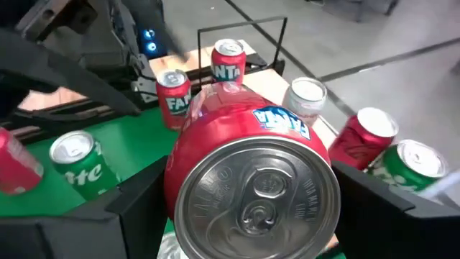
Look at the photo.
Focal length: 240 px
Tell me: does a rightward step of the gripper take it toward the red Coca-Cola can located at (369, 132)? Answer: yep
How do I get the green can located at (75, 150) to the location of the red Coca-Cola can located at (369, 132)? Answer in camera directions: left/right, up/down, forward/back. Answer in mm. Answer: 399mm to the right / 26mm up / 3mm back
